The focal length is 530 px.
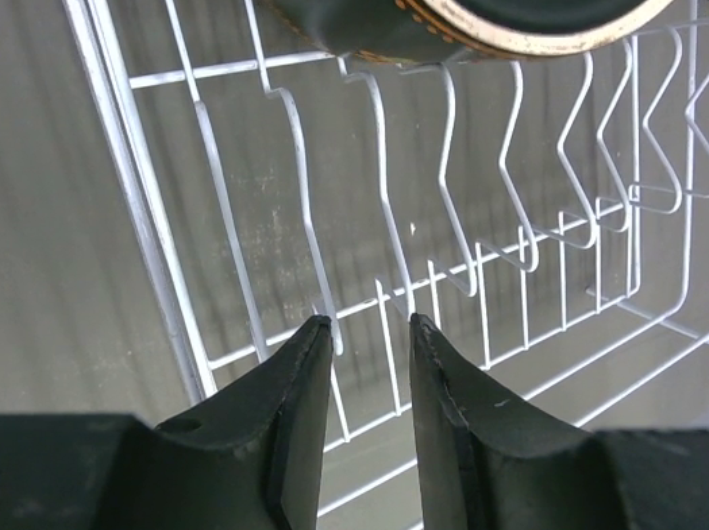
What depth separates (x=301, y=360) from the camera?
10.8 centimetres

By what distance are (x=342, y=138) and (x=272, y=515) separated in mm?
192

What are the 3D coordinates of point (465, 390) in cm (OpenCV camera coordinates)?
(1.9, 2.2, 9.0)

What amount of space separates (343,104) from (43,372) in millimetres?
163

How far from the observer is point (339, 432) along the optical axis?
0.273m

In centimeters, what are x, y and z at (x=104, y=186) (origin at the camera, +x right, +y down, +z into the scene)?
(-9.3, -2.9, 19.7)

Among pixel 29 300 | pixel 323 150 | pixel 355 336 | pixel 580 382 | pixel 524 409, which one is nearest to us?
pixel 524 409

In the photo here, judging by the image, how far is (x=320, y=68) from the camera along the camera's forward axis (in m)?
0.228

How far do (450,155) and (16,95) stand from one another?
18.8 cm

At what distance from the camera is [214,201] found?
0.715 feet

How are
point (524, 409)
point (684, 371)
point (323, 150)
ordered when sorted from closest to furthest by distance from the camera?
point (524, 409)
point (323, 150)
point (684, 371)

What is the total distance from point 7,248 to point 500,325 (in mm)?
250

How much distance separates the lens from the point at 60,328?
200 mm

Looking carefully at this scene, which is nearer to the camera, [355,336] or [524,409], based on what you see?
[524,409]

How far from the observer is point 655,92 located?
1.115 feet

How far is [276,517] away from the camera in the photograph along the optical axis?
0.073 meters

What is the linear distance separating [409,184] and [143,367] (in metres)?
0.148

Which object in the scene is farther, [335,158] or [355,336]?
[355,336]

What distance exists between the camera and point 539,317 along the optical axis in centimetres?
33.1

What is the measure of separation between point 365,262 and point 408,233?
28 millimetres

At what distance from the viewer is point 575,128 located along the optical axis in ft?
1.025

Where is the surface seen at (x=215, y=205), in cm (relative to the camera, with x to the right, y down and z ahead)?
(-5.7, -2.5, 21.8)

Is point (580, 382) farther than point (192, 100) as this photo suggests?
Yes
